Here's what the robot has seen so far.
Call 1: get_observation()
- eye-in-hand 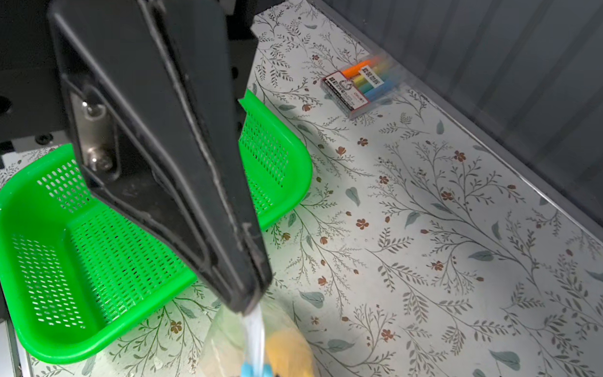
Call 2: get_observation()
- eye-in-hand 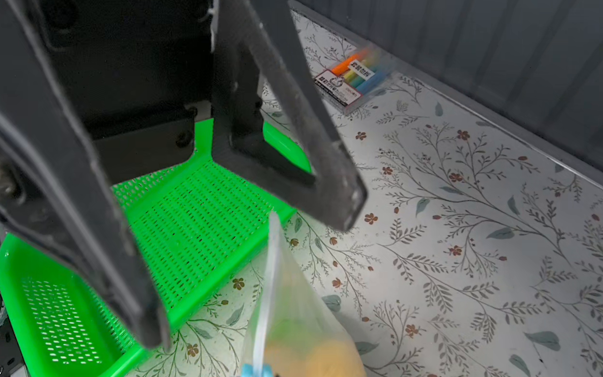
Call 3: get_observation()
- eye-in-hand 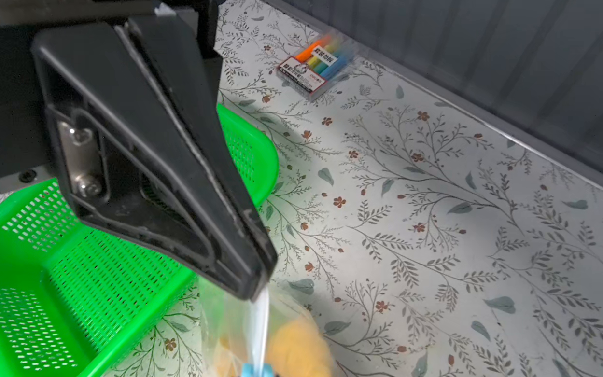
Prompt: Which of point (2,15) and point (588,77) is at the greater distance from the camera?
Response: Point (588,77).

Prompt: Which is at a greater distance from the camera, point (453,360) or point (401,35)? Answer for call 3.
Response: Point (401,35).

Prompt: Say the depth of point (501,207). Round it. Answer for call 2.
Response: Approx. 46 centimetres.

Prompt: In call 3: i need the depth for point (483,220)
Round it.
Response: Approx. 45 centimetres.

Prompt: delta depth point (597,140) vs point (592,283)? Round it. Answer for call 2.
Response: Approx. 9 centimetres.

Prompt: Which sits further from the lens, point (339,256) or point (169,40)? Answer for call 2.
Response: Point (339,256).

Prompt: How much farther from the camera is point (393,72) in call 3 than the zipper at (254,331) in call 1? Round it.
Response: 51 centimetres.

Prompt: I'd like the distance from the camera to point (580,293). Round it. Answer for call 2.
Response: Approx. 40 centimetres.

